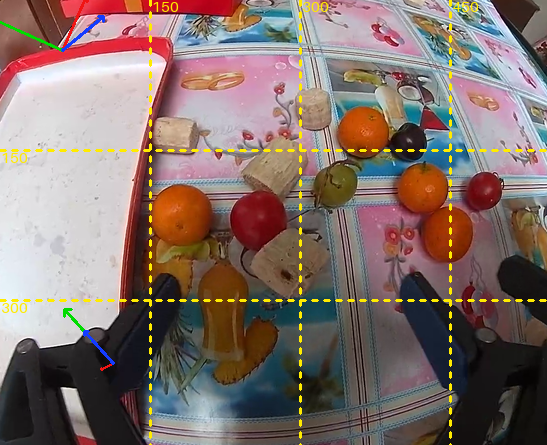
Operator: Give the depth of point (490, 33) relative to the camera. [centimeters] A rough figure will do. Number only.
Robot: 31
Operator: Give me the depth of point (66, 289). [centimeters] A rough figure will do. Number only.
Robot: 14
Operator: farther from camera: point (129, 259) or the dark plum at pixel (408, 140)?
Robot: dark plum at pixel (408, 140)
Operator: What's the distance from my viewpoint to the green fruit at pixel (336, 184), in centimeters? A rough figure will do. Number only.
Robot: 16
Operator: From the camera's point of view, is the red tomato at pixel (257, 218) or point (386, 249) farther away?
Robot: point (386, 249)
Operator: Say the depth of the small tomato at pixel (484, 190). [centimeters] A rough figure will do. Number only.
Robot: 17
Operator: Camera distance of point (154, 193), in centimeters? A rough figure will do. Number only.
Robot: 18
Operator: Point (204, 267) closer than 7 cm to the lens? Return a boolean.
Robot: false
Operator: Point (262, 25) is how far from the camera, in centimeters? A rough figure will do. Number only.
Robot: 24
